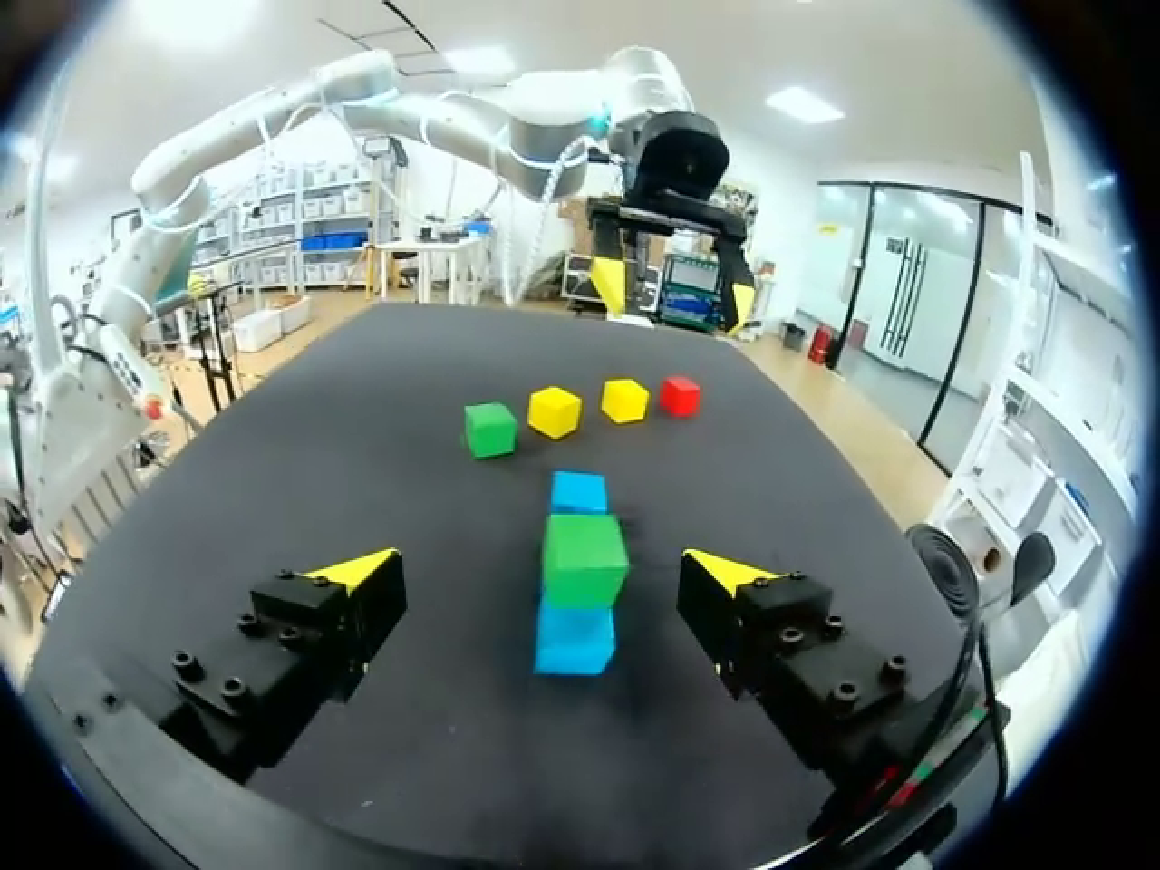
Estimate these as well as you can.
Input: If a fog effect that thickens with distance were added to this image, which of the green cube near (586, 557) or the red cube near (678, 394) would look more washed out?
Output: the red cube
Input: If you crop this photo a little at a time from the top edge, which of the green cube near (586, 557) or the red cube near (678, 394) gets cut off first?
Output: the red cube
